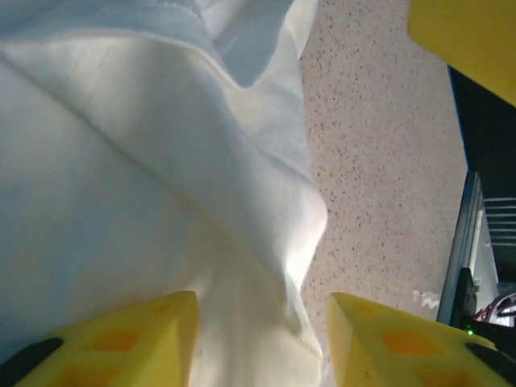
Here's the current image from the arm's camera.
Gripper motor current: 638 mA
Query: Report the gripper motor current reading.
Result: 638 mA
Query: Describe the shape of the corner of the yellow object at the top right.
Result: Rounded
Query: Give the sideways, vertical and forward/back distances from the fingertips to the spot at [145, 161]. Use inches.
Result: 1.5 inches left, 1.4 inches up, 1.0 inches forward
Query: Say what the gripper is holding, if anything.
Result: Nothing; it is open
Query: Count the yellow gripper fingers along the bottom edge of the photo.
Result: Two
